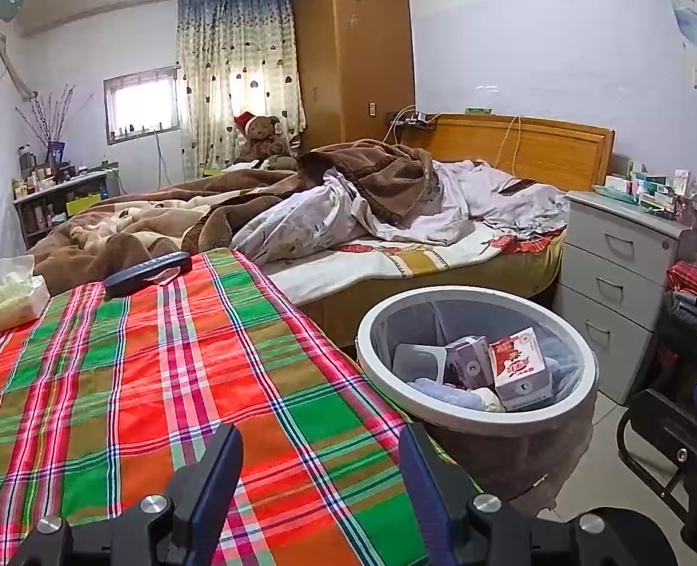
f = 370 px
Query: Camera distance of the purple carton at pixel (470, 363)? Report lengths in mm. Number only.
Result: 359
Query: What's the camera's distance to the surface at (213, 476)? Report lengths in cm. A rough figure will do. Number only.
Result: 8
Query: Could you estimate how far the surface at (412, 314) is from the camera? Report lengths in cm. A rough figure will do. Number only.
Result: 43
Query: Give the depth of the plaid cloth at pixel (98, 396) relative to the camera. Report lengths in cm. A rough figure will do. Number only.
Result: 27
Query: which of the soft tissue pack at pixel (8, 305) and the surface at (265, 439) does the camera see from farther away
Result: soft tissue pack at pixel (8, 305)
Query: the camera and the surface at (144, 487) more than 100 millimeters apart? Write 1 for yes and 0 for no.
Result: 1
